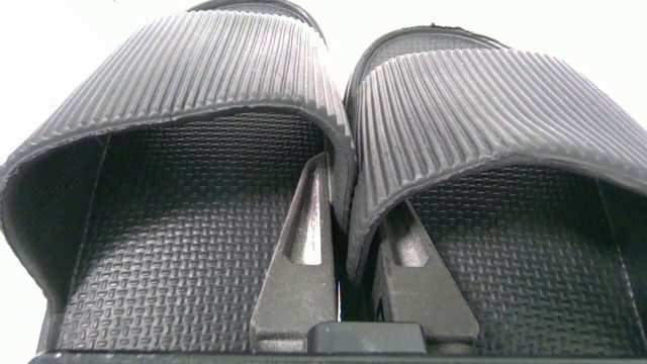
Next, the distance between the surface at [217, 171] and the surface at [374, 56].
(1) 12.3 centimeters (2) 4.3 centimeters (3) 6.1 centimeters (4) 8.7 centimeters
(4) 8.7 centimeters
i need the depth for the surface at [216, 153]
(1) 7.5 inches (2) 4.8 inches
(2) 4.8 inches
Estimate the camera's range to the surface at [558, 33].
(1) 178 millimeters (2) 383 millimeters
(2) 383 millimeters
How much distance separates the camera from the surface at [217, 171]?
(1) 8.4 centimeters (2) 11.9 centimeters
(2) 11.9 centimeters
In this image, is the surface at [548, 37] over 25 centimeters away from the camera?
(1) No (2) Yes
(2) Yes
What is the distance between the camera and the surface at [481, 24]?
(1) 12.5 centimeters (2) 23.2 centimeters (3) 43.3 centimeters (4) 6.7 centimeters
(3) 43.3 centimeters
